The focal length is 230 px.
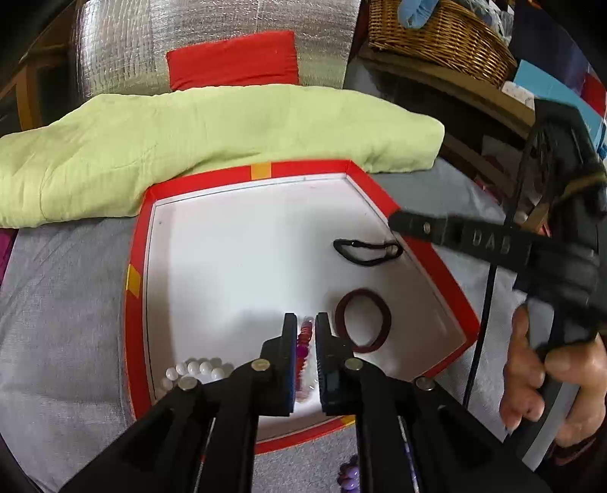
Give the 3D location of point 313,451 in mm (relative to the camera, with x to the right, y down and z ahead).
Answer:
(7, 128, 117)

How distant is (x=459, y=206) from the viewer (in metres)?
0.334

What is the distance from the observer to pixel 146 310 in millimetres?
161

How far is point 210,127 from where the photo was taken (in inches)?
8.84

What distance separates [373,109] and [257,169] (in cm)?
22.5

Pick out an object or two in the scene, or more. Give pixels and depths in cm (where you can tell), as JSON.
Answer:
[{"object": "wicker basket", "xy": [436, 34]}, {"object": "red cushion", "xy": [231, 61]}, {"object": "white pearl bracelet", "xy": [193, 370]}, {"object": "white floor", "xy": [215, 265], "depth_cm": 19.7}, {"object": "black cord bracelet", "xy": [366, 250]}, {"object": "lime green folded blanket", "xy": [189, 140], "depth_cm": 21.3}]

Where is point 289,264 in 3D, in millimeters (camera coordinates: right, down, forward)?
(-12, 3, 206)

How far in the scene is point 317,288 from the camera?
0.633 feet

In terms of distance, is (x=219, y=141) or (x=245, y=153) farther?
(x=245, y=153)

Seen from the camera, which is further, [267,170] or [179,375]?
[267,170]

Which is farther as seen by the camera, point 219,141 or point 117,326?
point 219,141

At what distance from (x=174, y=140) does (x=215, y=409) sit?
0.845ft

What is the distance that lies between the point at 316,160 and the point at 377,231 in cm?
12.3

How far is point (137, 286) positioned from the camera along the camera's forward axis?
0.158 meters

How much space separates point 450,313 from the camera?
7.30 inches

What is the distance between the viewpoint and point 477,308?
8.06 inches

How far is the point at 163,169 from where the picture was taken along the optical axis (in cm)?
21.0

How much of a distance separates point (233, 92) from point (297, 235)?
9.77 inches
